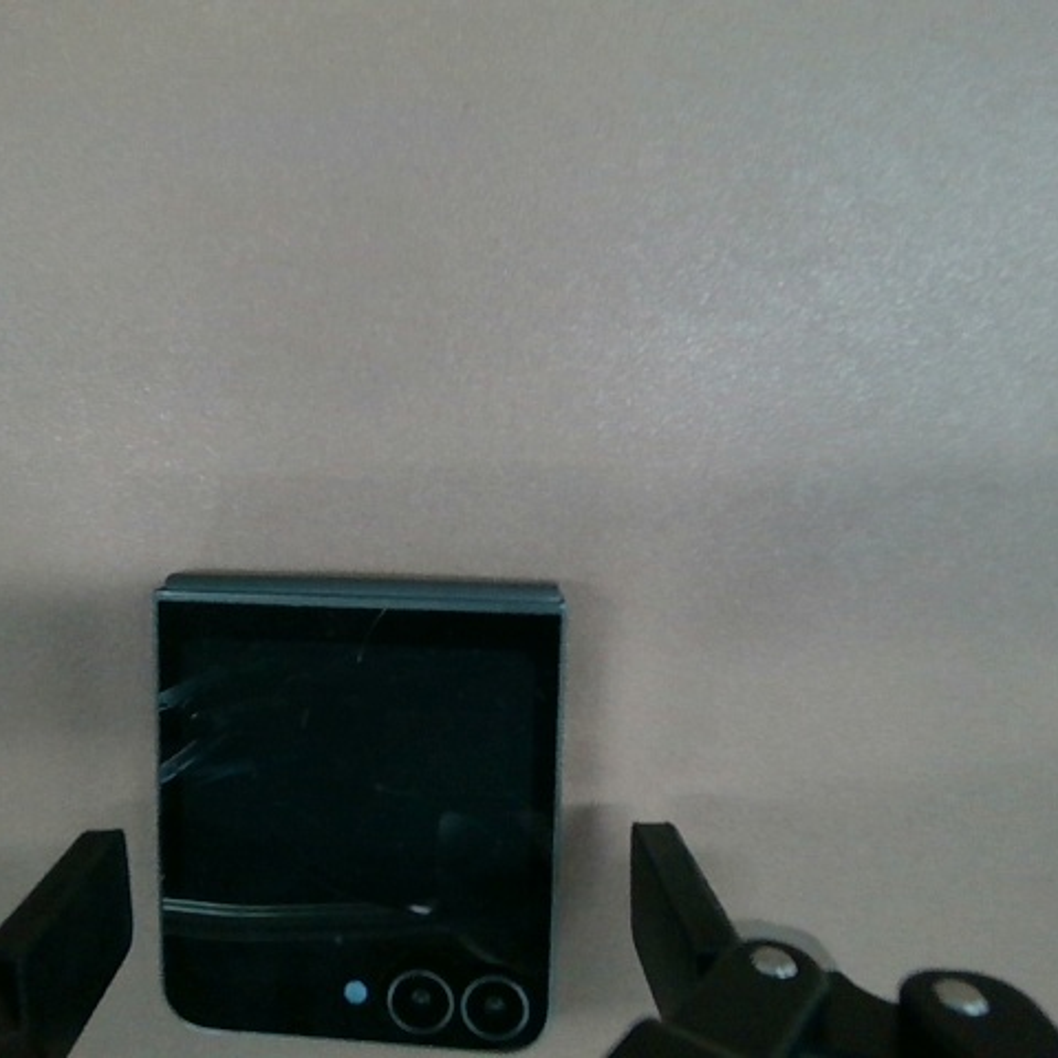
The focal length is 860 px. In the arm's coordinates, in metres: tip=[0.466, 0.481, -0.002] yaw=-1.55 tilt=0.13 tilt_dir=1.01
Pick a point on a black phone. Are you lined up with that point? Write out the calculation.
Black phone: at (355, 805)
Going straight down, the gripper lands at: (380, 842)
Error right in the picture ≈ -0.001 m
Error up in the picture ≈ 0.013 m
Picture right, in the arm's axes = (cos(yaw), sin(yaw)) = (cos(-1.55), sin(-1.55)) = (0.021, -1.000)
Picture up, in the arm's axes = (-sin(yaw), cos(yaw)) = (1.000, 0.021)
Move = error right × picture right + error up × picture up = -0.001 × (0.021, -1.000) + 0.013 × (1.000, 0.021) = (0.013, 0.001) m
Goal = tip + move = (0.466, 0.481) + (0.013, 0.001) = (0.479, 0.482) m
Length of the move = √(0.013² + 0.001²) = 0.013 m
Lined up (within 0.02 m)? 0.013 < 0.02, so yes
